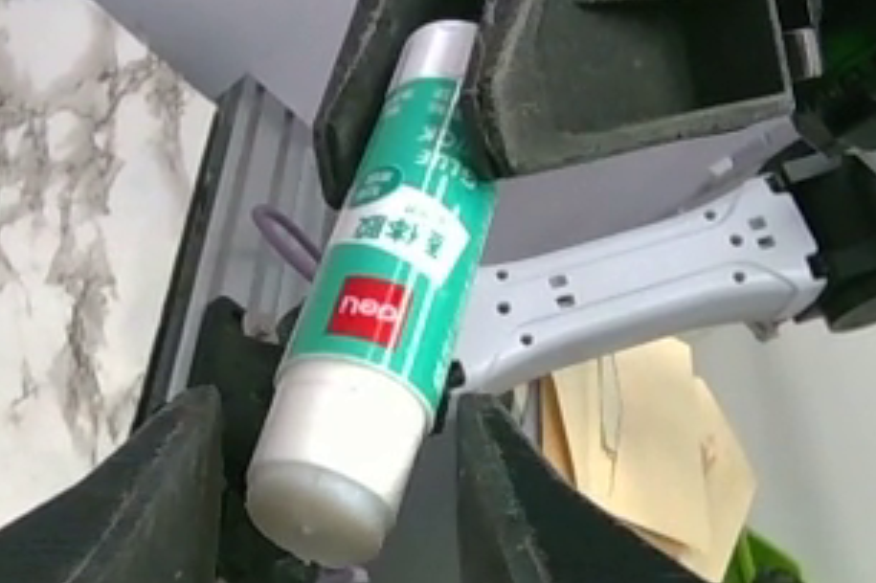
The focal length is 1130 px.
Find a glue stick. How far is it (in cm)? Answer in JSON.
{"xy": [363, 374], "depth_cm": 12.6}
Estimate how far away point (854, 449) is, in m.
2.585
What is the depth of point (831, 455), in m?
2.619
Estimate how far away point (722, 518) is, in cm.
91.7
